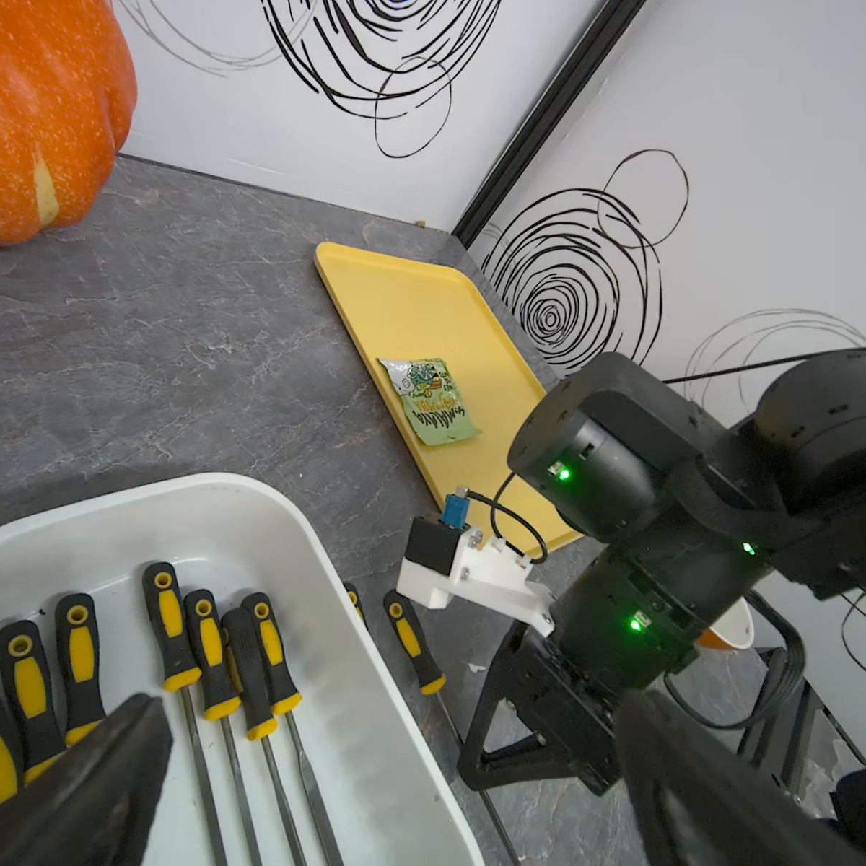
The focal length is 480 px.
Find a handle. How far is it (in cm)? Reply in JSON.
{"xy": [408, 623], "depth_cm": 31.7}
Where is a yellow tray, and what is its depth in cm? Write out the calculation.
Position in the image: (413, 311)
Opposite edges: (393, 257), (505, 477)
Size in pixels = √((505 − 393)² + (477 − 257)²) = 247 px
Physical size ≈ 29.6 cm
Depth = focal length × physical size / size in pixels = 480 × 29.6 / 247 = 57.5 cm
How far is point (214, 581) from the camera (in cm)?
28.4
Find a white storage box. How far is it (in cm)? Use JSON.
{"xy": [239, 543], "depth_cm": 28.4}
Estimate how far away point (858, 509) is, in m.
0.163
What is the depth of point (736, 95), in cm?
58.1
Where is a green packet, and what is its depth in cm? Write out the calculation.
Position in the image: (422, 380)
Opposite edges: (410, 360), (453, 441)
Size in pixels = √((453 − 410)² + (441 − 360)²) = 92 px
Physical size ≈ 9.1 cm
Depth = focal length × physical size / size in pixels = 480 × 9.1 / 92 = 47.5 cm
